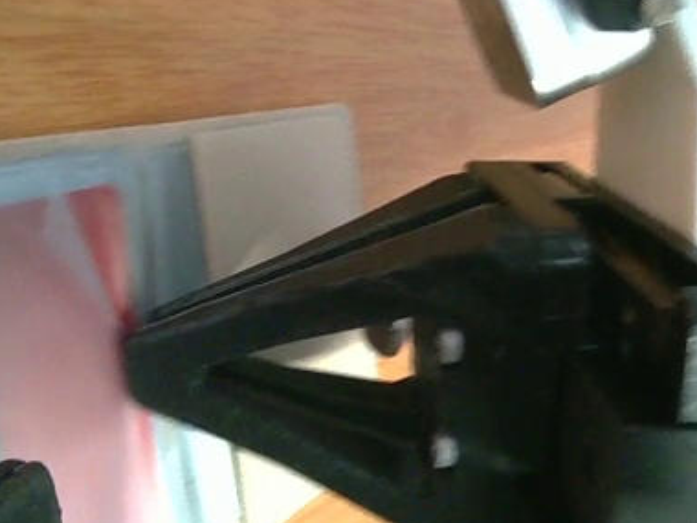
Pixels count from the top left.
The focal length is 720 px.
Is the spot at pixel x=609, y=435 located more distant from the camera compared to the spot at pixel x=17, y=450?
nope
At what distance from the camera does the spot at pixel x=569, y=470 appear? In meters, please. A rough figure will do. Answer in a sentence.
The z-distance from the camera to the spot at pixel x=569, y=470 is 0.12 metres.
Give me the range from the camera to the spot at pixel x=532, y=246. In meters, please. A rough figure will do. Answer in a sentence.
Judging by eye, the spot at pixel x=532, y=246 is 0.12 metres from the camera.
